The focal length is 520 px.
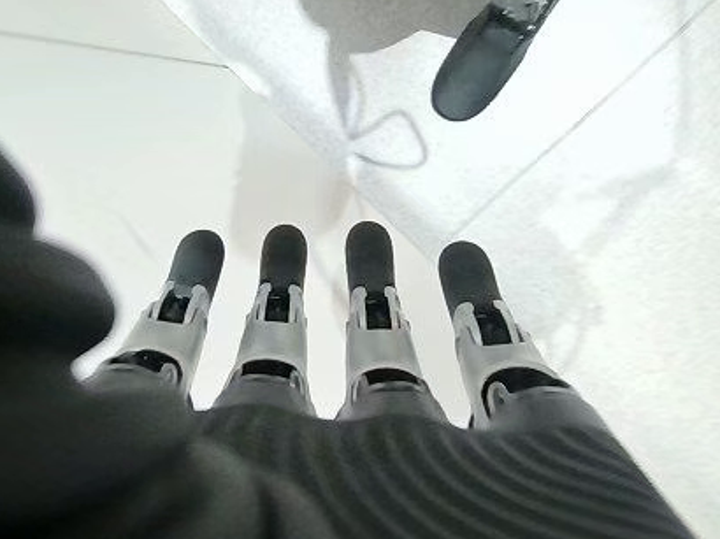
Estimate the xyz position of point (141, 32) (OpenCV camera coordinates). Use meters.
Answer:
(-0.170, -0.185, 0.388)

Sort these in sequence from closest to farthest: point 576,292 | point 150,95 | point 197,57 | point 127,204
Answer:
1. point 127,204
2. point 150,95
3. point 197,57
4. point 576,292

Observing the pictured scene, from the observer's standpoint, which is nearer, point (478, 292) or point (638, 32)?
point (478, 292)

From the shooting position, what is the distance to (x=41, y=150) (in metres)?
0.205

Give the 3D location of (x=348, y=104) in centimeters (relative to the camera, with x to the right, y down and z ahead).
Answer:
(-1.3, -17.8, 57.2)

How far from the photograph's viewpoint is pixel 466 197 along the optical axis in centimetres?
58.6

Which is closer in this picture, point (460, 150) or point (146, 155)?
point (146, 155)

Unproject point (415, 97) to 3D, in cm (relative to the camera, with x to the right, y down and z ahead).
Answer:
(5.7, -18.0, 56.2)

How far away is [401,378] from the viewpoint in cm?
9.6

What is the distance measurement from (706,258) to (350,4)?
1.430 feet

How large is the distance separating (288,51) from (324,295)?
35.8 centimetres

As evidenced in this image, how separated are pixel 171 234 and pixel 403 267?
0.290 m

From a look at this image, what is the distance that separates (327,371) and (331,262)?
0.382 feet

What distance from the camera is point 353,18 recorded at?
0.545 m

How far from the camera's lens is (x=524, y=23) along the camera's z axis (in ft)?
1.592

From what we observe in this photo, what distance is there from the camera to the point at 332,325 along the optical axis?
295mm

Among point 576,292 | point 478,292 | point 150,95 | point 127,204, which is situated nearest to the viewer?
point 478,292

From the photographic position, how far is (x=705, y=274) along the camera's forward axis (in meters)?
0.579

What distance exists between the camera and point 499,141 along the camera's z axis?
56.7 centimetres

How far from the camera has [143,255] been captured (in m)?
0.209

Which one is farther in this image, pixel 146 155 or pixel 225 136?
pixel 225 136

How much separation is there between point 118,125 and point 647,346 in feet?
1.859

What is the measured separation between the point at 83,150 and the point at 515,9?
1.232ft
